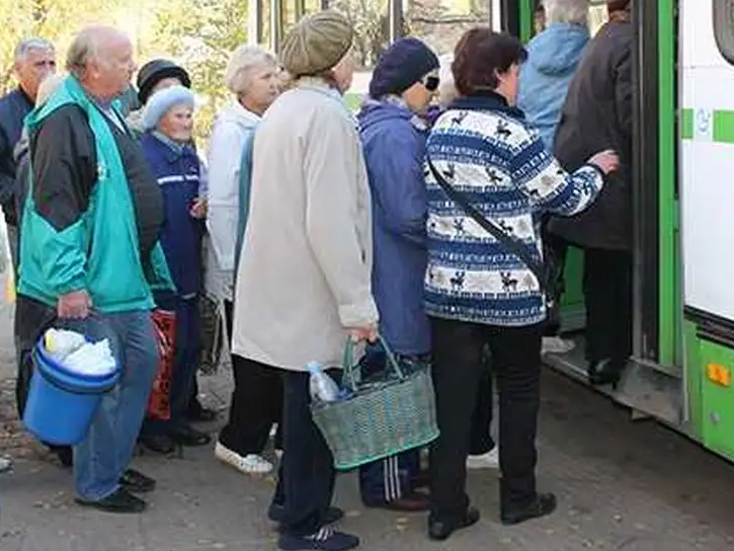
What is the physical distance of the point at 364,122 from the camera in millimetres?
4936

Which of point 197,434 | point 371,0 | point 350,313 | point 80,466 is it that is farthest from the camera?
point 371,0

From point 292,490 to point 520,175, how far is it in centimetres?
137

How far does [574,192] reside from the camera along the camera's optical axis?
4.61 metres

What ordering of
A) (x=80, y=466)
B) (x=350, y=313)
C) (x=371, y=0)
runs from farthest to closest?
(x=371, y=0) > (x=80, y=466) > (x=350, y=313)

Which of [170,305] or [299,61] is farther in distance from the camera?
[170,305]

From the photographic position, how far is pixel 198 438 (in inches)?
248

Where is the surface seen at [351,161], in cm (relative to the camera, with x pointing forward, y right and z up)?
(445, -5, 38)

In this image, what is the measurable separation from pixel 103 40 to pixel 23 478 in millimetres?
2030

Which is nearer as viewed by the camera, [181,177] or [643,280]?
[643,280]

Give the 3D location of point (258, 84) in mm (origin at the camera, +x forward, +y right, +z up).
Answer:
(5967, -486, 857)

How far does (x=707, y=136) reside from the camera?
4512 millimetres

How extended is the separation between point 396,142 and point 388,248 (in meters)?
0.40

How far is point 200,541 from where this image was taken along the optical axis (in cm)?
501

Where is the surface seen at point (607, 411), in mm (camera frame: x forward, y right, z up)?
(6783, 1207, -683)

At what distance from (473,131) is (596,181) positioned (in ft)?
1.65

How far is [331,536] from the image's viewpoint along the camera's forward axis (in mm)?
4883

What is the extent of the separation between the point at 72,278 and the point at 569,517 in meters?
2.11

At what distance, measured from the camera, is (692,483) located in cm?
562

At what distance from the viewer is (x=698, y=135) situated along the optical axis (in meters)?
4.56

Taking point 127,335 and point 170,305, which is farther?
point 170,305

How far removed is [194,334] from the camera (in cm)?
629

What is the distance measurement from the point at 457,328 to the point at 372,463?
34.1 inches
